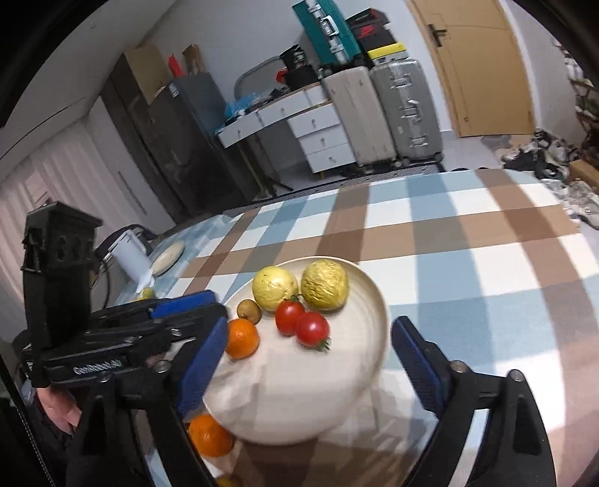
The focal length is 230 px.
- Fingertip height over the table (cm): 7.8
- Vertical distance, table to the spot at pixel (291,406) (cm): 0.0
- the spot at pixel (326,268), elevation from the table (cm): 4.8
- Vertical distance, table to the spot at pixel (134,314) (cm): 11.5
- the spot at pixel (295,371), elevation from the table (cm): 0.0
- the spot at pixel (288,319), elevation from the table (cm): 2.6
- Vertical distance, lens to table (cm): 18.0
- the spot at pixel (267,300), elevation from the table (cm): 3.4
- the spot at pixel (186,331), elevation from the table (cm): 10.4
